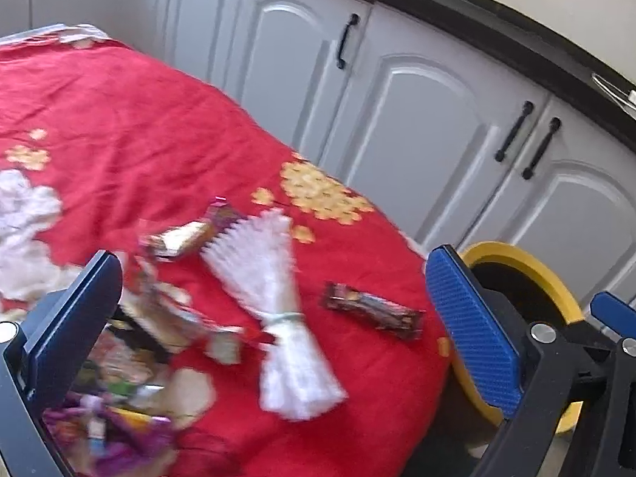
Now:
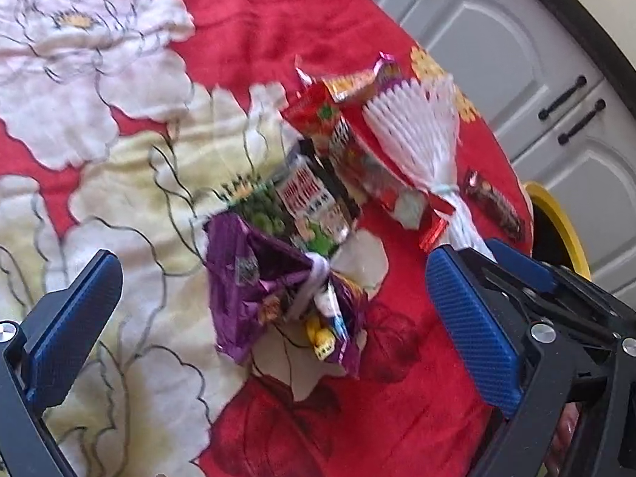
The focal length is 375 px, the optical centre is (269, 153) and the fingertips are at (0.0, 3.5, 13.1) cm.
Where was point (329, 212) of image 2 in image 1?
[130, 362]
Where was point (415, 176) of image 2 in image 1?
[252, 309]
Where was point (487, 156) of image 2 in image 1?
[373, 254]
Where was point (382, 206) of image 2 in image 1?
[199, 348]
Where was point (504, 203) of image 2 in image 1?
[380, 305]
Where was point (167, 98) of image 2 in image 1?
[28, 282]
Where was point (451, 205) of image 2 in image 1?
[277, 335]
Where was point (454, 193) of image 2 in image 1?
[288, 320]
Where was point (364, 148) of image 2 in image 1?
[176, 300]
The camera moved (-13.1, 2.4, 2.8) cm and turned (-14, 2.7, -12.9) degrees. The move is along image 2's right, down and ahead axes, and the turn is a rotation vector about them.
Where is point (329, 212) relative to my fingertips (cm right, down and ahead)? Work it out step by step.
Same point in image 1: (130, 362)
Lens distortion: too large to triangulate
Depth by eye ≈ 16.0 cm
Right of the camera = (x − centre x) × depth ÷ focal length = (329 − 269) × 16.0 ÷ 375 = 2.6 cm
Down from the camera = (y − centre y) × depth ÷ focal length = (212 − 153) × 16.0 ÷ 375 = 2.5 cm
From the fingertips = (right, down, depth) − fingertips = (2.6, 2.5, 16.0) − (0.0, 3.5, 13.1) = (2.6, -1.0, 2.9) cm
Is that point where the fingertips would close? no
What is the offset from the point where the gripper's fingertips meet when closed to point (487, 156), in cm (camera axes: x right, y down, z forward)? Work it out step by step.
Same point in image 1: (373, 254)
Lens distortion: too large to triangulate
Depth by eye ≈ 29.4 cm
Right of the camera ≈ 19.5 cm
Down from the camera ≈ 0.3 cm
From the fingertips = (right, down, depth) − fingertips = (19.5, 0.3, 29.4) − (0.0, 3.5, 13.1) = (19.5, -3.2, 16.3) cm
Is that point where the fingertips would close? no
